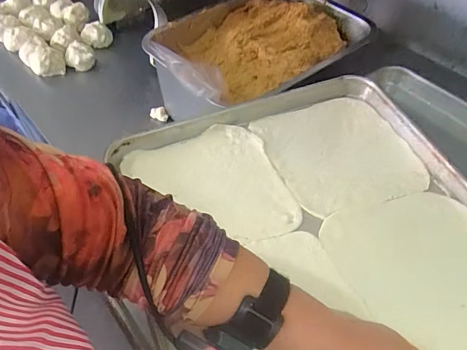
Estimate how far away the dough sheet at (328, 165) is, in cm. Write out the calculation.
Edge pixels: (249, 124), (428, 186)
True size ≈ 26.1 cm
Apparent size = √((428 - 249)² + (186 - 124)²) = 189 px
Focal length ≈ 380 px
Distance = focal length · true size / apparent size = 380 · 26.1 / 189 = 52.5 cm
